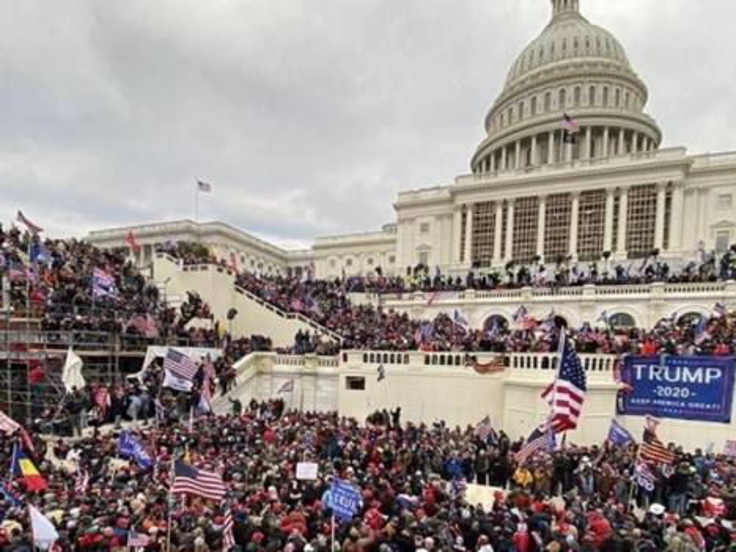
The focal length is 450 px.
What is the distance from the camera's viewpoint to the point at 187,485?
7.35 metres

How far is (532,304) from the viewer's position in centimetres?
2961

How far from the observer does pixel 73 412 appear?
15.6m

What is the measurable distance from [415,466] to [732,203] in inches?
1716

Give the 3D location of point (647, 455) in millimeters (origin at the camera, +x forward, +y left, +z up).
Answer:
(10288, -6188, -4001)

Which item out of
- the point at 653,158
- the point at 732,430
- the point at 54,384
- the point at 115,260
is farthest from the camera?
the point at 653,158

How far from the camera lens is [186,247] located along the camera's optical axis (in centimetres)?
3301

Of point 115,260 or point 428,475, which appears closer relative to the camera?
point 428,475

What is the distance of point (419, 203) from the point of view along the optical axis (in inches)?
2018

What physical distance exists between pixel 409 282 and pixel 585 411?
25.0 metres

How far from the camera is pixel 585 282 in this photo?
29.2 metres

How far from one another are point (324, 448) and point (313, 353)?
31.2ft

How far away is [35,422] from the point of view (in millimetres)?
15951

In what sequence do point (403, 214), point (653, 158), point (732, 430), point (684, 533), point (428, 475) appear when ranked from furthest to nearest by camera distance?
point (403, 214), point (653, 158), point (732, 430), point (428, 475), point (684, 533)

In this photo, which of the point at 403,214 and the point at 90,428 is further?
the point at 403,214

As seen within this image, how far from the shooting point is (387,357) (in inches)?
789

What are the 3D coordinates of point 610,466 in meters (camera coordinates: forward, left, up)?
(11.09, -5.82, -4.59)

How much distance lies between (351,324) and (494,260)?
22.5 m

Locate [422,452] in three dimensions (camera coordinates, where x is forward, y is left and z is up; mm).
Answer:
(12354, -1451, -4816)

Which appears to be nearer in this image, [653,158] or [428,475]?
[428,475]

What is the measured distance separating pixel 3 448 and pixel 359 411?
12897mm

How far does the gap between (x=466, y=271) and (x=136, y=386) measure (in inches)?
1271

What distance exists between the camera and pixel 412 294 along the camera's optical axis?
3372 centimetres
